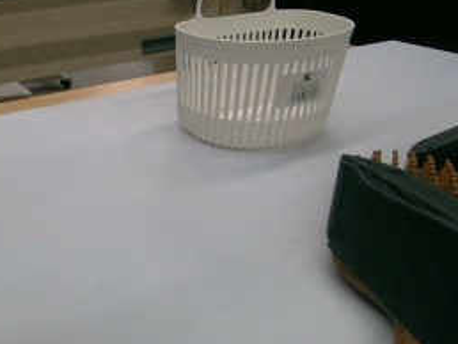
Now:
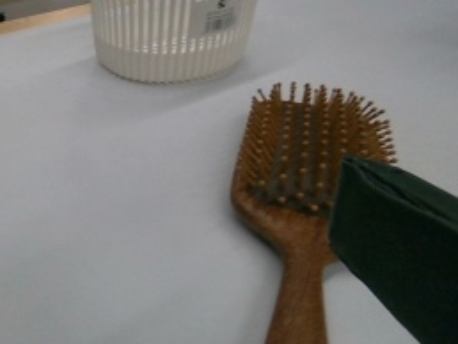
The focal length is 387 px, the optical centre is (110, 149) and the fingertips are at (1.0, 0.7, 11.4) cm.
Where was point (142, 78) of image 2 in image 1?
[225, 144]
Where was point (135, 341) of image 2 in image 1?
out of view
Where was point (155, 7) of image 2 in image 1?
[240, 78]
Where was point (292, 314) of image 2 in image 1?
out of view
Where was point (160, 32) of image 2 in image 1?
[245, 101]
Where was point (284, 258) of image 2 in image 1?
[395, 321]
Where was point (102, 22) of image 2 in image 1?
[186, 90]
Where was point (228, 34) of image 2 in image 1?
[312, 105]
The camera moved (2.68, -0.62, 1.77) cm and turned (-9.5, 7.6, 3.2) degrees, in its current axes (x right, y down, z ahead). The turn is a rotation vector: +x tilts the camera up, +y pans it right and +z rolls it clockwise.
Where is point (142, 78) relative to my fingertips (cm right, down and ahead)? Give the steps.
Match in image 1: (225, 144)
Lens distortion: small
With the camera's turn undone = (225, 144) rotated by (9.5, -7.6, -3.2) degrees = (170, 75)
Disparity in x = 170 - 142 = 28 px
Pixels from centre = 170 - 110 = 60 px
Depth = (focal length * move right - pixels from centre * move ahead) / disparity = (387 * 2.68 - 60 * 1.77) / 28 = (1037.16 - 106.2) / 28 = 930.96 / 28 = 33.2 cm
Right of the camera = (x - centre x) * depth / focal length = (142 - 110) * 33.2 / 387 = 2.7 cm
Down from the camera = (y - centre y) * depth / focal length = (78 - 149) * 33.2 / 387 = -6.1 cm
Offset = (right, down, depth) - fingertips = (2.7, -6.1, 33.2) - (1.0, 0.7, 11.4) = (1.7, -6.8, 21.8) cm
Between the fingers? no
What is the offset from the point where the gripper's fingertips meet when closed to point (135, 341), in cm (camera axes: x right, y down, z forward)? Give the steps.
Match in image 1: out of view, so can't triangulate
Depth ~ 16.7 cm
Right of the camera = (x - centre x) * depth / focal length = (135 - 110) * 16.7 / 387 = 1.1 cm
Down from the camera = (y - centre y) * depth / focal length = (341 - 149) * 16.7 / 387 = 8.3 cm
Offset = (right, down, depth) - fingertips = (1.1, 8.3, 16.7) - (1.0, 0.7, 11.4) = (0.1, 7.6, 5.3) cm
Between the fingers? no
